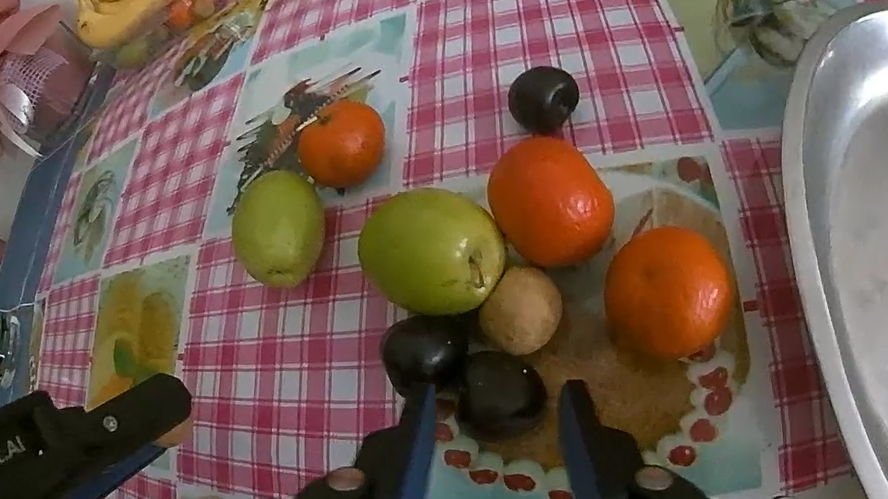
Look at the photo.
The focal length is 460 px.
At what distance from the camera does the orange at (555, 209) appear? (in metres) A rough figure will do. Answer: about 0.12 m
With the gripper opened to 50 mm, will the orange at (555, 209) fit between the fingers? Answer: yes
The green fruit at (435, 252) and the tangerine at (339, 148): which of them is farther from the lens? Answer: the tangerine
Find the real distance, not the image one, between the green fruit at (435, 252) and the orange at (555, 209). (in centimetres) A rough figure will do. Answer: about 4 cm
